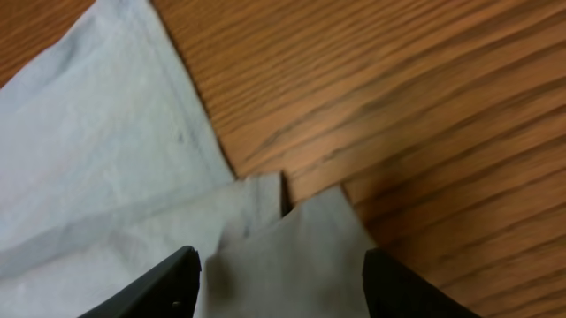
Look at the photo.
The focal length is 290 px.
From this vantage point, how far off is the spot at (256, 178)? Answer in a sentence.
It's 12.1 centimetres away.
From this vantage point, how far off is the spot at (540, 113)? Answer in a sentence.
It's 10.3 centimetres away.
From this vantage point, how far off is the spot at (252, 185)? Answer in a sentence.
It's 12.0 centimetres away.
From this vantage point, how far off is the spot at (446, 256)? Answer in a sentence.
It's 10.8 centimetres away.
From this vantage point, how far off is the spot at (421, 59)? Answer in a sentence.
It's 11.4 centimetres away.
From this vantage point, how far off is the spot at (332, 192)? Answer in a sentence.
It's 11.9 centimetres away.
